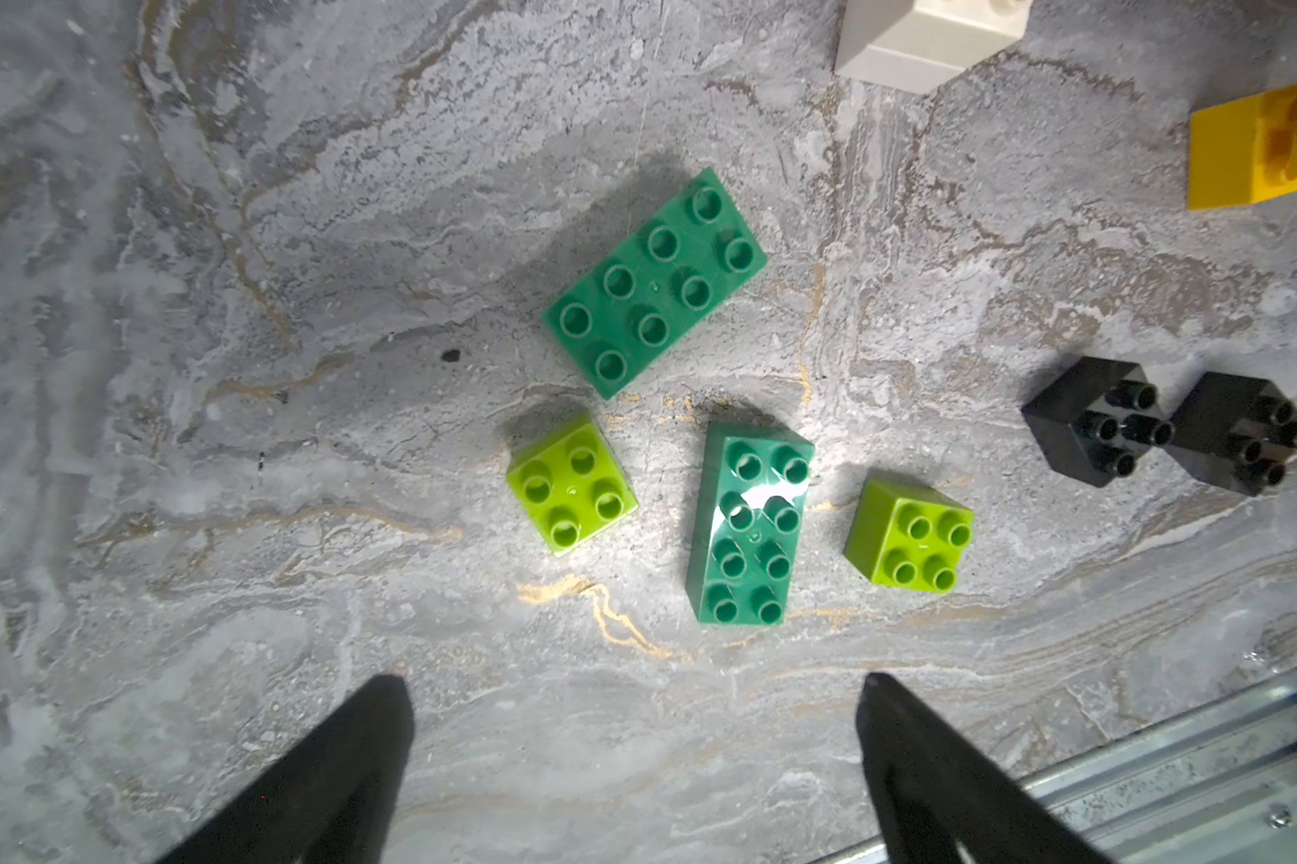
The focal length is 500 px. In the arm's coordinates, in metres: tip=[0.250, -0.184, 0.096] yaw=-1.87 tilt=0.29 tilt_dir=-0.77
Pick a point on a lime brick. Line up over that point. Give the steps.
Lime brick: pixel (568, 485)
Spot straight below the gripper: (604, 526)
Error right in the image ≈ -0.013 m
Error up in the image ≈ 0.020 m
Image right, in the arm's axes = (cos(yaw), sin(yaw)) = (cos(-1.87), sin(-1.87)) = (-0.295, -0.956)
Image up, in the arm's axes = (-sin(yaw), cos(yaw)) = (0.956, -0.295)
Move = error right * image right + error up * image up = -0.013 * (-0.295, -0.956) + 0.020 * (0.956, -0.295) = (0.023, 0.007) m
Target = tip + move = (0.250, -0.184) + (0.023, 0.007) = (0.273, -0.177) m
Distance to move = sqrt(0.023^2 + 0.007^2) = 0.024 m
Lined up before moving (within 0.02 m)? 0.024 >= 0.02, so no
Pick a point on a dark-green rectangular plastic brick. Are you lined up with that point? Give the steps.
Dark-green rectangular plastic brick: pixel (692, 255)
Spot straight below the gripper: (604, 526)
Error right in the image ≈ 0.024 m
Error up in the image ≈ 0.084 m
Image right, in the arm's axes = (cos(yaw), sin(yaw)) = (cos(-1.87), sin(-1.87)) = (-0.295, -0.956)
Image up, in the arm's axes = (-sin(yaw), cos(yaw)) = (0.956, -0.295)
Move = error right * image right + error up * image up = 0.024 * (-0.295, -0.956) + 0.084 * (0.956, -0.295) = (0.073, -0.048) m
Target = tip + move = (0.250, -0.184) + (0.073, -0.048) = (0.323, -0.232) m
Distance to move = sqrt(0.073^2 + (-0.048)^2) = 0.087 m
Lined up (within 0.02 m)? 0.087 >= 0.02, so no
